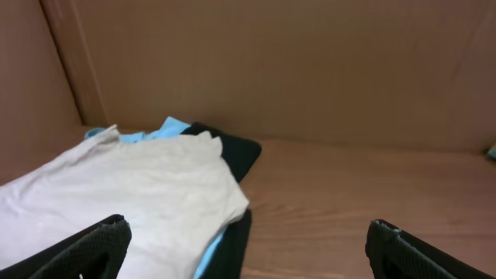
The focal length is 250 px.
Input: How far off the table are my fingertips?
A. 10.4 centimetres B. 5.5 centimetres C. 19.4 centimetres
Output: C
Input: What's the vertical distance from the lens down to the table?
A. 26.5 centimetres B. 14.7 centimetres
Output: A
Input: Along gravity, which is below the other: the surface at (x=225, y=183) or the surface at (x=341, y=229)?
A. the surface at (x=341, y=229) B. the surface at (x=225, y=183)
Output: A
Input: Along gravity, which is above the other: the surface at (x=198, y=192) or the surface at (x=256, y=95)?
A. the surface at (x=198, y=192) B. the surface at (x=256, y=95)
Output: B
